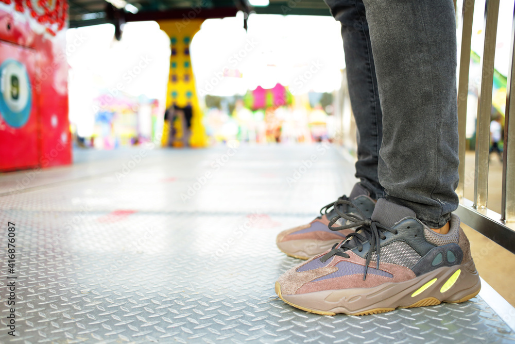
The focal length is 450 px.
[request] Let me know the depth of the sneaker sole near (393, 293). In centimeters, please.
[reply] I'd say 64.4 centimeters.
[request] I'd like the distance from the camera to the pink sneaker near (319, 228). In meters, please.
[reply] Estimated at 0.862 meters.
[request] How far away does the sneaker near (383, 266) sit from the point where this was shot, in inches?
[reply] Maybe 26.0 inches.
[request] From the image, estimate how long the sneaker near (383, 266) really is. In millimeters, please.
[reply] Around 290 millimeters, longest side.
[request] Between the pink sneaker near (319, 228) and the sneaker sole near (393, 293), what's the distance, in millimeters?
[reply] Straight line: 240 millimeters.
